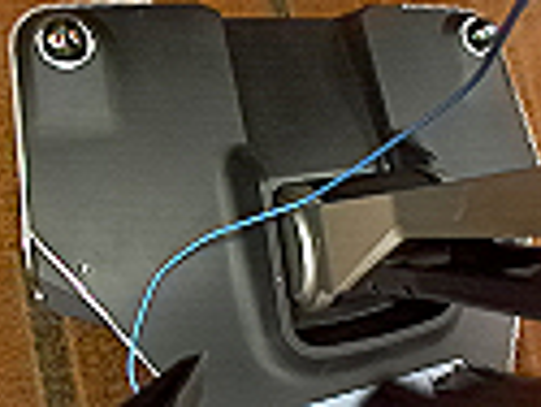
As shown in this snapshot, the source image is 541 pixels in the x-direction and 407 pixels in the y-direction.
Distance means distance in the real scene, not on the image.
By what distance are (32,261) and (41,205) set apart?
0.174ft

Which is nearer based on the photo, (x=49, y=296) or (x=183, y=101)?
(x=49, y=296)

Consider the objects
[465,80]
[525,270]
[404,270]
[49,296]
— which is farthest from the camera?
[465,80]

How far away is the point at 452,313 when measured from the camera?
45.3 centimetres

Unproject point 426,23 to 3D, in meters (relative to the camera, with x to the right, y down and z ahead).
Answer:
(0.217, -0.251, 0.554)

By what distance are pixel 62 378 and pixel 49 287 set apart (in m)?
0.369

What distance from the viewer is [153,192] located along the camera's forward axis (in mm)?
393

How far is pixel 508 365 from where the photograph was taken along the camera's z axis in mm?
488

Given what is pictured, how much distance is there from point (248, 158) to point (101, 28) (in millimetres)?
208

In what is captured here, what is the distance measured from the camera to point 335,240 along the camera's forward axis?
1.198ft

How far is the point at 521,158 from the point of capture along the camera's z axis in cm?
54.5

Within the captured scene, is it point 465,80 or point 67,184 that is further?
point 465,80

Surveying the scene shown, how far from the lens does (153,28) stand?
17.06 inches

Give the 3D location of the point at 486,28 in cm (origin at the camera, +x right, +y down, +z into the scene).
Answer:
(30.6, -24.9, 56.6)

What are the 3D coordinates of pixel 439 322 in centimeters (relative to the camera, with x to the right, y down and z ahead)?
(18.7, 13.2, 44.1)

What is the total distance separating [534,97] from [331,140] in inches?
32.46

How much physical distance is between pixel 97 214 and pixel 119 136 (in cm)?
8.4

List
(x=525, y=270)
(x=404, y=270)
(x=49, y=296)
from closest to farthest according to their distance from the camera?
(x=525, y=270) < (x=404, y=270) < (x=49, y=296)

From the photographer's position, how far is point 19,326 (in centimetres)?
62.0

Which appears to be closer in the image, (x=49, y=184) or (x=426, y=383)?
(x=49, y=184)

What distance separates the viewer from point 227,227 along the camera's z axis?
39.1 cm

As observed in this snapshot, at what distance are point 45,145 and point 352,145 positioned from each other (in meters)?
0.345

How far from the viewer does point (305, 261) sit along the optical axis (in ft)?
1.279
